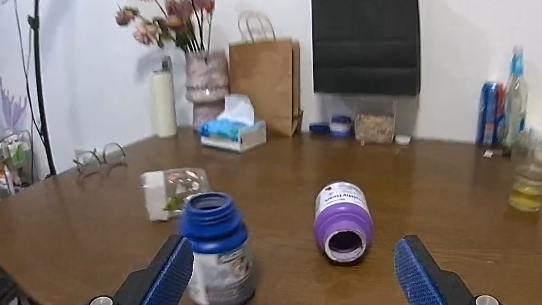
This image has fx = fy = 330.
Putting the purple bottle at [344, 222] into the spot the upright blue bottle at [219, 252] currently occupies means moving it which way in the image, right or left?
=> Left.
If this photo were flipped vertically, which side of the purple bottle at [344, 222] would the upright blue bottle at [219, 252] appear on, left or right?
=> Left.
